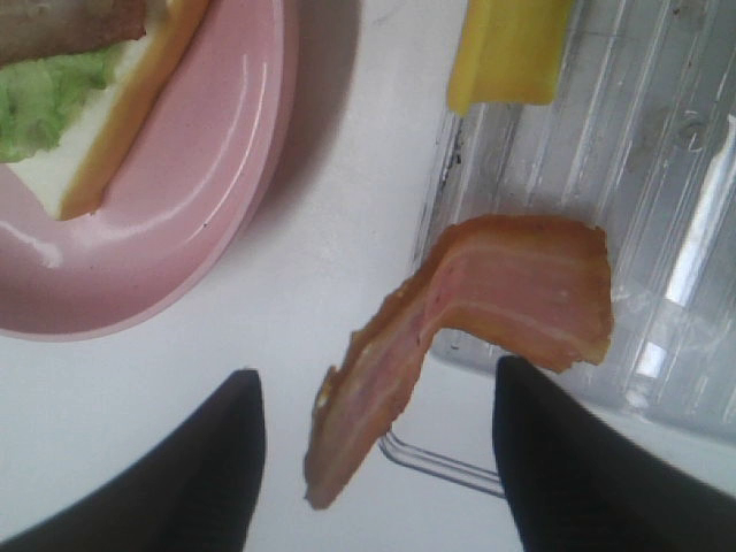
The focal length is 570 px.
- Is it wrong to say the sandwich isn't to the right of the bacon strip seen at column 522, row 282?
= no
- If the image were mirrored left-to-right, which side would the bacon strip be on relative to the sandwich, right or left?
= left
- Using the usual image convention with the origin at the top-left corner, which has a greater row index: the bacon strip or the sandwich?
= the bacon strip
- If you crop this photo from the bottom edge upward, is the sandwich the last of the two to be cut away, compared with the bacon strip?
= yes
